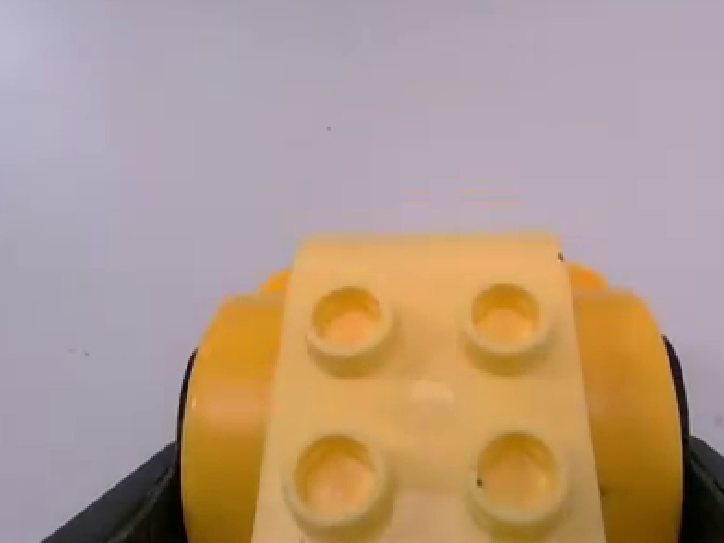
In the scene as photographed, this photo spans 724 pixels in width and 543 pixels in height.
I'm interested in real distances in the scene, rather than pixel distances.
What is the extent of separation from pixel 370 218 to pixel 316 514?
80 mm

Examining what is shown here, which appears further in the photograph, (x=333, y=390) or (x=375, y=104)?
(x=375, y=104)

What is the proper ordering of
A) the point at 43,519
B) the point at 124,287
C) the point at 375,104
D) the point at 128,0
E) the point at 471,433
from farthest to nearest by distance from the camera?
the point at 128,0
the point at 375,104
the point at 124,287
the point at 43,519
the point at 471,433

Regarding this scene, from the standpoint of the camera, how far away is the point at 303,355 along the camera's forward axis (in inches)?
3.01

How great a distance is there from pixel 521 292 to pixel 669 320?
0.055 m

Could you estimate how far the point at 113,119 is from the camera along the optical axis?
162 millimetres

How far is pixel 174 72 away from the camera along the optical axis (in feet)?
0.556

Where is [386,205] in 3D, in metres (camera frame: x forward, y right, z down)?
(0.140, 0.005, -0.013)

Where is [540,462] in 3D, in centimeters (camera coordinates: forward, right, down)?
(6.7, 1.7, 1.8)

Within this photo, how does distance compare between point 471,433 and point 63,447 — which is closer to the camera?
point 471,433

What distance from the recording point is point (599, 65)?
0.516 ft

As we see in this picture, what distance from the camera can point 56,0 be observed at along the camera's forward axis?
7.55 inches

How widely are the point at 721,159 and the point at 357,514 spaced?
0.112m

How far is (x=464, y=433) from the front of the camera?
7.0 cm

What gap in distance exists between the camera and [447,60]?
163mm

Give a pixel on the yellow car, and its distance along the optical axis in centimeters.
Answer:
[433,403], 7.2 centimeters

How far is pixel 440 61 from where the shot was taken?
0.163m

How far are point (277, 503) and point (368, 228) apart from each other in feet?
0.245
